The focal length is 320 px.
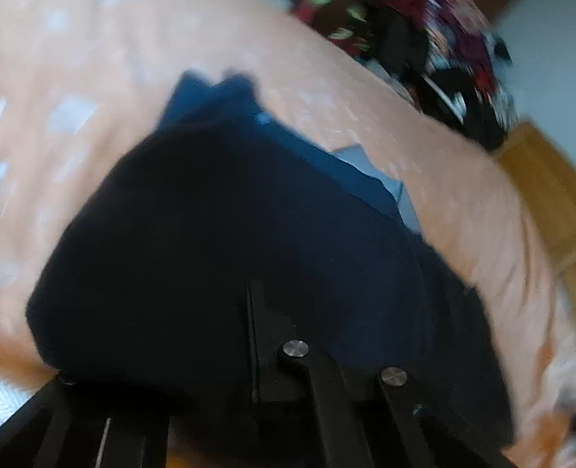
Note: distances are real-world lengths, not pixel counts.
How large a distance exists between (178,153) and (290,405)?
137 millimetres

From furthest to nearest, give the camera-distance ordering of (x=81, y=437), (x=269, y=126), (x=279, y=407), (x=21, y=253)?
(x=269, y=126) > (x=21, y=253) > (x=279, y=407) > (x=81, y=437)

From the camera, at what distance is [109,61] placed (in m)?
0.19

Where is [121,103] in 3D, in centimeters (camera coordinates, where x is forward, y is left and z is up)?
(17.7, 10.9, 8.6)

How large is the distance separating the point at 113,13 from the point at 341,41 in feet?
4.67

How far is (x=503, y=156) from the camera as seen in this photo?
1311 mm

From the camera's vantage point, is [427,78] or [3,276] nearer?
[3,276]

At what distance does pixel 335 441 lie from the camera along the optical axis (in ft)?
0.18

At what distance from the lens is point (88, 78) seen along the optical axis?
0.17 m

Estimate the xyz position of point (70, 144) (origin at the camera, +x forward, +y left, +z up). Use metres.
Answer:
(0.134, 0.114, 0.046)

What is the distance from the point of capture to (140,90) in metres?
0.20

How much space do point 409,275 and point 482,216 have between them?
67.4 cm

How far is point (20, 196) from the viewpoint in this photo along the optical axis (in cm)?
10.3

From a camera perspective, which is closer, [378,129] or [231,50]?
[231,50]

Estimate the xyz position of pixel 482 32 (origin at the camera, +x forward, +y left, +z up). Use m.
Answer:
(1.306, -1.194, 1.101)

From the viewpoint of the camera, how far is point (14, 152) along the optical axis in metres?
0.11

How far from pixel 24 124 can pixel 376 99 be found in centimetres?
81.6

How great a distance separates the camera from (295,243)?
7.16 inches

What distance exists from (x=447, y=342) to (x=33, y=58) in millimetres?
413

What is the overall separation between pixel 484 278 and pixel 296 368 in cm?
58.3

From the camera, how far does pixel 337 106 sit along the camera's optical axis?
50.6cm

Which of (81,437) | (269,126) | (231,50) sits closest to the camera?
(81,437)

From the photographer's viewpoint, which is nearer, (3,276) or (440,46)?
(3,276)
